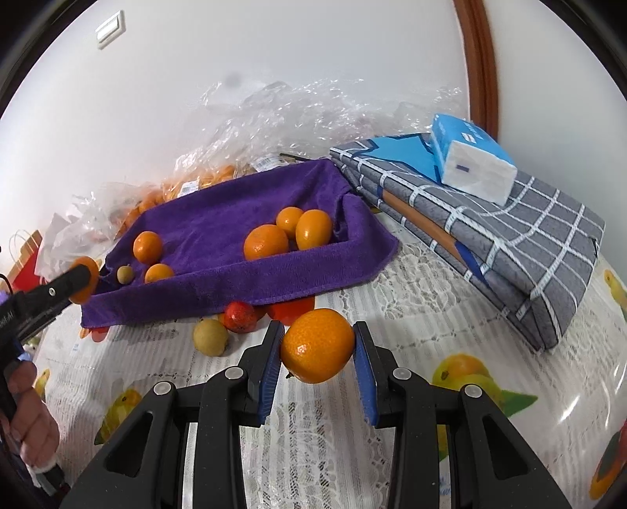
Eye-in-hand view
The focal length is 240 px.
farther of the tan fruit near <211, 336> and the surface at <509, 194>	surface at <509, 194>
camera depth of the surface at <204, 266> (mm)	233
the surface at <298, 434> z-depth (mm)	110
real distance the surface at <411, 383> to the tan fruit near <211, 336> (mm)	132
